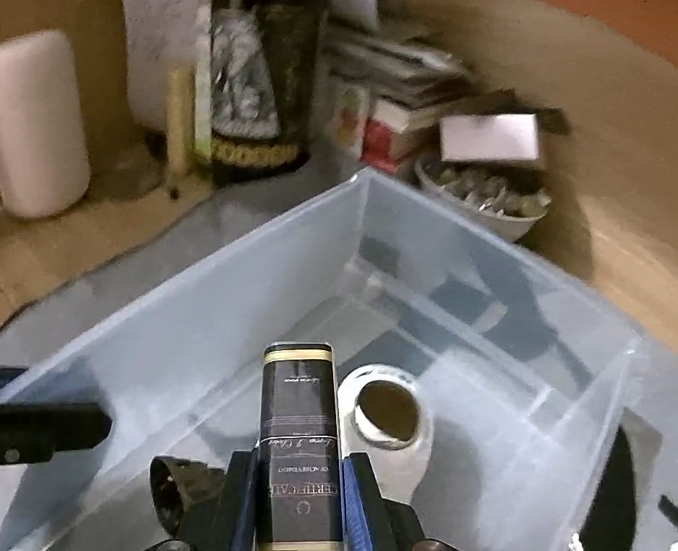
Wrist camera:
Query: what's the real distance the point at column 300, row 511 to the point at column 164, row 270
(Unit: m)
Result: 0.206
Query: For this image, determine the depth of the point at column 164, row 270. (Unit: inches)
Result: 10.6
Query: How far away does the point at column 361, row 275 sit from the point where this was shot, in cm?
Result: 26.3
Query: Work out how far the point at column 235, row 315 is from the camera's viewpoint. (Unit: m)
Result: 0.194
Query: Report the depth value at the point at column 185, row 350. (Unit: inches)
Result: 6.9
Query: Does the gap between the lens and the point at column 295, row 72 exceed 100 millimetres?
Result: yes
